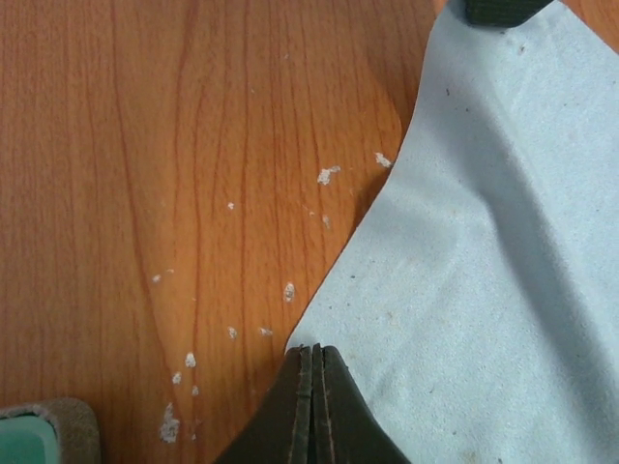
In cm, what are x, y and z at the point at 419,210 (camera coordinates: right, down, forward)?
(3.1, -0.6, 10.5)

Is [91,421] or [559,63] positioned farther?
[559,63]

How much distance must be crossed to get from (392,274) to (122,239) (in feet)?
0.251

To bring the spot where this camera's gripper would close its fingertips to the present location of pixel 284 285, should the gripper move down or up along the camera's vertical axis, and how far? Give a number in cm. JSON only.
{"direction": "up", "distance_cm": 2.1}

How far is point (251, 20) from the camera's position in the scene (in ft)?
0.406

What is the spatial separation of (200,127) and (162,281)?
4.8 centimetres

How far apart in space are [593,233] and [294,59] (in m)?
0.101

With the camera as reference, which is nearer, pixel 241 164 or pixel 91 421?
pixel 91 421

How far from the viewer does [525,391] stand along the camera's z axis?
3.77 inches

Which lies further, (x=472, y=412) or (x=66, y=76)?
(x=66, y=76)

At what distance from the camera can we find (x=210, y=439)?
95 mm

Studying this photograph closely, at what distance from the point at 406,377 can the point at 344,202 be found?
1.96 inches

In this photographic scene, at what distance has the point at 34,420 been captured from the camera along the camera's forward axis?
3.19 inches

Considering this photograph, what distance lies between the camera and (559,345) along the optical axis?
0.097 metres

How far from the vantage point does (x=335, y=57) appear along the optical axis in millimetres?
120

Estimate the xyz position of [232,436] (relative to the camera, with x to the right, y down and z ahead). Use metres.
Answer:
(-0.019, 0.051, 0.095)

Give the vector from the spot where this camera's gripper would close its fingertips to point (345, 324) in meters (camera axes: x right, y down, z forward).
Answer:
(0.009, -0.011, 0.006)

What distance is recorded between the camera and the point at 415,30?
0.401 ft

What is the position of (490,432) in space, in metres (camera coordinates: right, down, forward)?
(0.046, 0.050, 0.093)

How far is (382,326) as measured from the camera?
3.93 inches

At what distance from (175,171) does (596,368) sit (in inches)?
4.90

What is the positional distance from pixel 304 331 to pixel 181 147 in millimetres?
65

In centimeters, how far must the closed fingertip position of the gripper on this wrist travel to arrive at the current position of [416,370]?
2.7

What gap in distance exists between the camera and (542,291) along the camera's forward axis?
100mm

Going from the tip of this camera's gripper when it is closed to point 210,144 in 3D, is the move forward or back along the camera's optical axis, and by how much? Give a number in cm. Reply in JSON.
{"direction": "forward", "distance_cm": 1.9}
